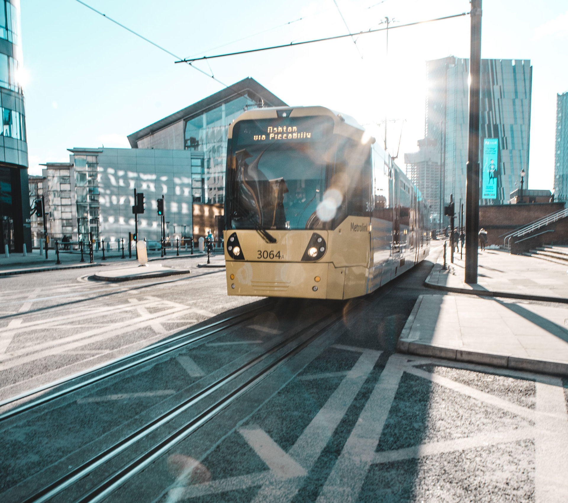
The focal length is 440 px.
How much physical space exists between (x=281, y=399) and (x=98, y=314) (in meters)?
5.25

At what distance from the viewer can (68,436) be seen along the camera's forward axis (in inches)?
130

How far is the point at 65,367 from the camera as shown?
193 inches

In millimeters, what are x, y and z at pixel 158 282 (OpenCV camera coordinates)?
(-3764, 938, 13180)

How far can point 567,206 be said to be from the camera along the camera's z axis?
35.9 meters

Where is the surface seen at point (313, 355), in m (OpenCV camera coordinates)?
(0.36, 1.27, 5.38)

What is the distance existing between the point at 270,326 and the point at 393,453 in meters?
4.03

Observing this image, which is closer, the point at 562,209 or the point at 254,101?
the point at 562,209

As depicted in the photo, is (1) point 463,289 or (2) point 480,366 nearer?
(2) point 480,366

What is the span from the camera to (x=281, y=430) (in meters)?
3.38

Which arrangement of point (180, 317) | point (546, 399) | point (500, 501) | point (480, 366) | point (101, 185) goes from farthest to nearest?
point (101, 185) > point (180, 317) > point (480, 366) > point (546, 399) > point (500, 501)

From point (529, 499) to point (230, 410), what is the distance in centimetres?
223

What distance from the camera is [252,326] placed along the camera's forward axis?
702cm

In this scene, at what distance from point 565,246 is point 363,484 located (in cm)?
2827

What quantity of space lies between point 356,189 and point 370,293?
3559 millimetres

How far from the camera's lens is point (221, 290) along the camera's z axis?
1134 cm

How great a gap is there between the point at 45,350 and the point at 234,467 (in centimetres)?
384

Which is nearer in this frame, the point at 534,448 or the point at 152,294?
the point at 534,448

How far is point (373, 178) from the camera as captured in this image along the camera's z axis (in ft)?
27.8

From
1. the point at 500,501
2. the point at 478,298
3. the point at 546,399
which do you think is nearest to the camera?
the point at 500,501

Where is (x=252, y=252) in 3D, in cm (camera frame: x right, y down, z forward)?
(-53, 1, 738)

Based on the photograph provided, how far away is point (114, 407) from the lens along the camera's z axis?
150 inches

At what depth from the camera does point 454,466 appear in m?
2.89
